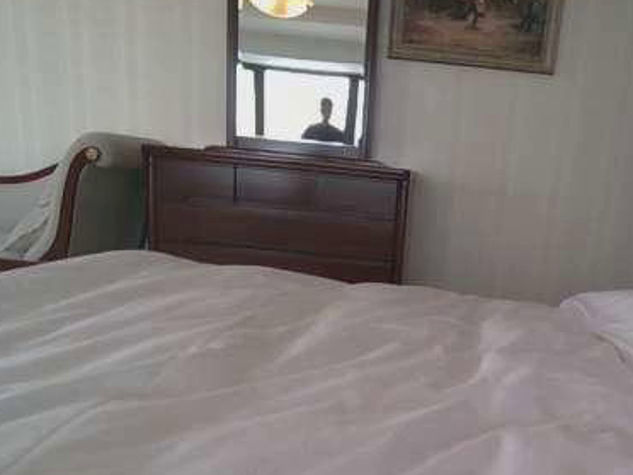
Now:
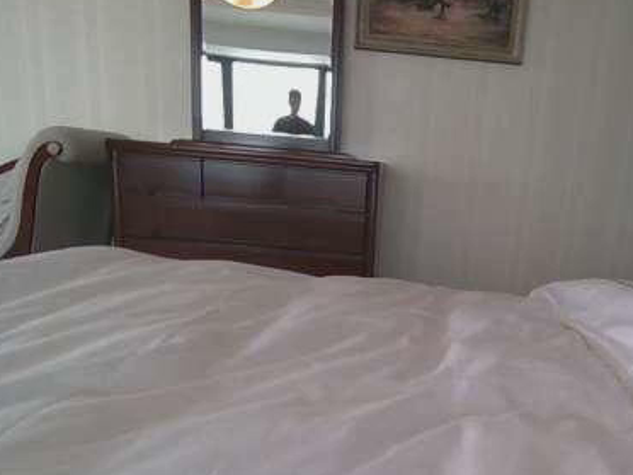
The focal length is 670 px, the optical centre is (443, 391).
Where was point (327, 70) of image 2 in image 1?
[359, 79]
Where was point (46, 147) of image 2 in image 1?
[85, 152]
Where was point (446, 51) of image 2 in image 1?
[478, 61]
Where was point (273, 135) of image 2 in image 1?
[303, 142]
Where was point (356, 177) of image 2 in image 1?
[386, 185]
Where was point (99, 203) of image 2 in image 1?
[134, 207]
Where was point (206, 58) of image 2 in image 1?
[241, 66]
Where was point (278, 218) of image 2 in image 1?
[308, 225]
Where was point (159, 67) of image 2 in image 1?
[195, 75]
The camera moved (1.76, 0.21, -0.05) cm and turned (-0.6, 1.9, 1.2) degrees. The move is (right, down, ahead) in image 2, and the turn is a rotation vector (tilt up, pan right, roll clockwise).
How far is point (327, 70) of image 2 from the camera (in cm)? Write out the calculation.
Match in image 1: (359, 79)
Lens distortion: small
With the camera's turn undone = (359, 79) rotated by (0.6, -1.9, -1.2) degrees = (329, 71)
Shift in x = 329 - 327 = 2 px, too small to triangulate
Estimated depth ≈ 313.5 cm
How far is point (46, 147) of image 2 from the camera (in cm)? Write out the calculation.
Match in image 1: (85, 152)
Lens distortion: small
With the camera's turn undone = (85, 152) rotated by (0.6, -1.9, -1.2) degrees = (49, 147)
Shift in x = 49 - 46 = 3 px, too small to triangulate
Estimated depth ≈ 254.7 cm
